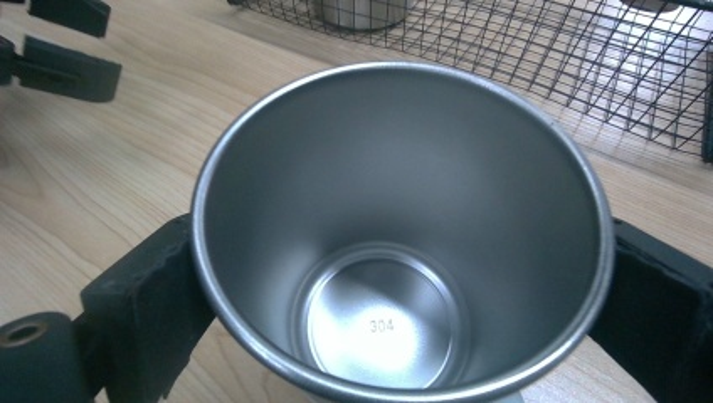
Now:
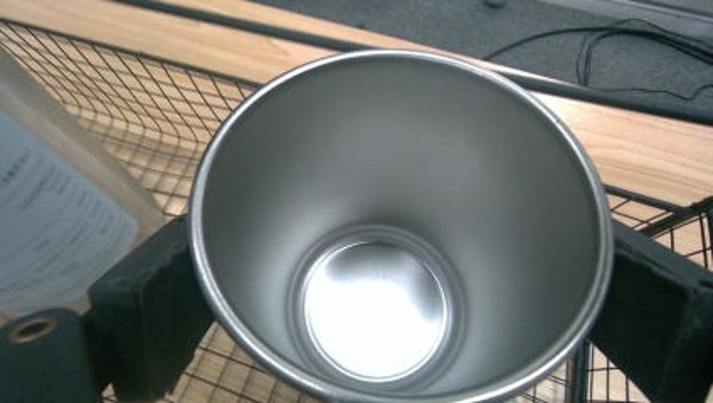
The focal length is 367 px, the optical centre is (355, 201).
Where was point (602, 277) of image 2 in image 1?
on the gripper
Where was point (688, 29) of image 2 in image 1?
out of view
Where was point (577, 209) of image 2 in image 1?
on the gripper
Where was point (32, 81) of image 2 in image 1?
out of view
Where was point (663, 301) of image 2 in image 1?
on the gripper
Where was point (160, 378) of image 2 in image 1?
on the gripper
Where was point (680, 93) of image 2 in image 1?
out of view
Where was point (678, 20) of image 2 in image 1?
out of view
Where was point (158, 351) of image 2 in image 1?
on the gripper
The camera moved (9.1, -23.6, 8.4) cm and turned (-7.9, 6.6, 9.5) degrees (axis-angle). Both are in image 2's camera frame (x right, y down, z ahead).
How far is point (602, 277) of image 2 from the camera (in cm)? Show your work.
In image 1: it moves with the camera, so can't triangulate
Estimated depth: about 6.5 cm
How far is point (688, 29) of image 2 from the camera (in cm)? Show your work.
In image 1: out of view, so can't triangulate
Estimated depth: about 121.6 cm
